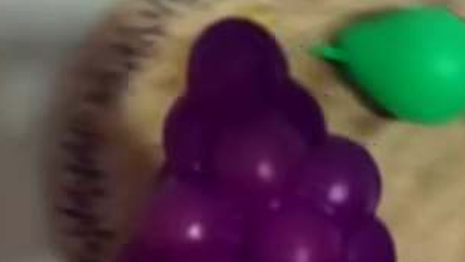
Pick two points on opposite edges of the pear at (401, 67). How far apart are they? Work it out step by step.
Real span ≈ 7.3 cm
Edge pixels: (375, 104), (444, 8)
Apparent span = √((444 − 375)² + (104 − 8)²) = 118 px
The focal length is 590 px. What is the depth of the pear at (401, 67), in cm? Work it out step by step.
Depth = focal length × real span / apparent span = 590 × 7.3 / 118 = 36.5 cm
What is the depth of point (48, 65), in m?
0.350
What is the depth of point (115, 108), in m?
0.352
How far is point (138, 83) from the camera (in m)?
0.352
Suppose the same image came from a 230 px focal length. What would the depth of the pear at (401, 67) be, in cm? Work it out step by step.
Depth = focal length × real span / apparent span = 230 × 7.3 / 118 = 14.2 cm
